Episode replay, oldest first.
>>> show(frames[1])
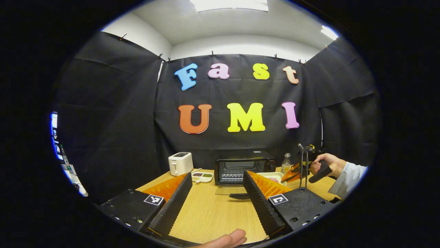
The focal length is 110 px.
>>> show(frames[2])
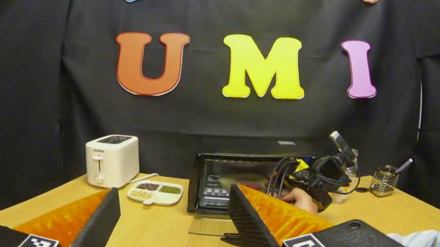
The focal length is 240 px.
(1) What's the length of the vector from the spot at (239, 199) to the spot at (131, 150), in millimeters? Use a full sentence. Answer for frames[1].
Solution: A string stretched from the spot at (239, 199) to the spot at (131, 150) would measure 842 mm.
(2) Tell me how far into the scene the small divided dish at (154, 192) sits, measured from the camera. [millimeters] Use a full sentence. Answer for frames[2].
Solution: The small divided dish at (154, 192) appears at a camera distance of 626 mm.
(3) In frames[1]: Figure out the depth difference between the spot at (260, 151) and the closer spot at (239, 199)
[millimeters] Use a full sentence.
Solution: Seen from the camera, the spot at (260, 151) lies further off than the spot at (239, 199) by about 285 mm.
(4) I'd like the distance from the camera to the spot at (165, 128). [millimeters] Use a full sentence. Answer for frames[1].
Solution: The camera is separated from the spot at (165, 128) by 937 mm.
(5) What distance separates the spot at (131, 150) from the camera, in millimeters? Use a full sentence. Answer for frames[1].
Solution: The estimated depth of the spot at (131, 150) from the camera is 646 mm.
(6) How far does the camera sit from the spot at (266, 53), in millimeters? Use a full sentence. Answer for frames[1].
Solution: From the lens, the spot at (266, 53) is about 954 mm away.
